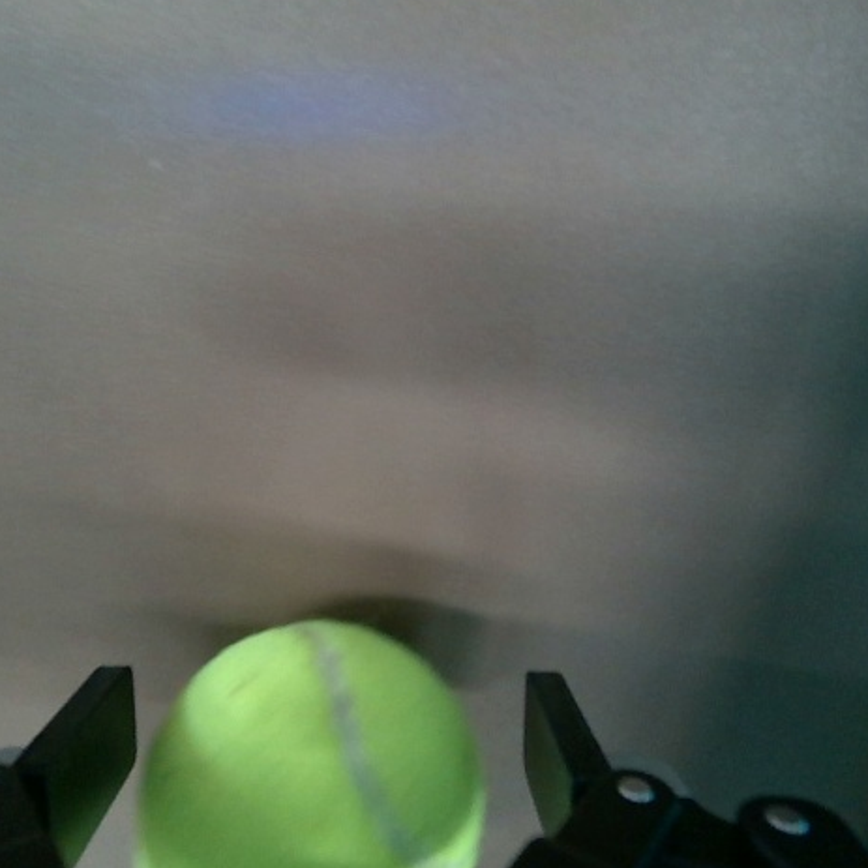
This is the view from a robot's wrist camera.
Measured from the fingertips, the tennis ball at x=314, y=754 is 4.3 cm away.
